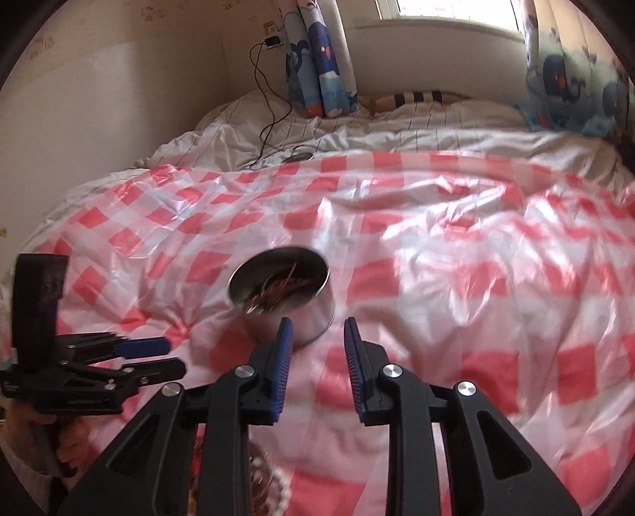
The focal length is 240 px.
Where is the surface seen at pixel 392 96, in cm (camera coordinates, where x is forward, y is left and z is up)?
(72.8, -27.8, 64.3)

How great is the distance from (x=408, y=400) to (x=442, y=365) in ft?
0.408

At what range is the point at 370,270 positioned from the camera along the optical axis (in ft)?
0.855

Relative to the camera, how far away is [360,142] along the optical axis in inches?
23.68

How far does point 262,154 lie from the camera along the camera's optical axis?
709mm

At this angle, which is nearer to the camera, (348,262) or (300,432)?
(300,432)

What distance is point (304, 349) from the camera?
21.2cm

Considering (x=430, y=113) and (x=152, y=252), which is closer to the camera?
(x=152, y=252)

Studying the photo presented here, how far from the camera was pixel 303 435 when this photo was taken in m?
0.151

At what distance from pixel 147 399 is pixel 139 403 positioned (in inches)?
0.43

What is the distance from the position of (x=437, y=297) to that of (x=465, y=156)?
333 mm

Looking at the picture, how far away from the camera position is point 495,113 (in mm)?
551

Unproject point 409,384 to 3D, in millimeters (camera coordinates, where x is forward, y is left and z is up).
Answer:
(70, -30, -39)

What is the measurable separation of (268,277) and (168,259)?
0.220 m

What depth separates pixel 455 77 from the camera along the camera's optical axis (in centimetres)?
62.0

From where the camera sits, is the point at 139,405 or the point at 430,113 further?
the point at 430,113

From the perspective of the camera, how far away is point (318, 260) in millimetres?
241
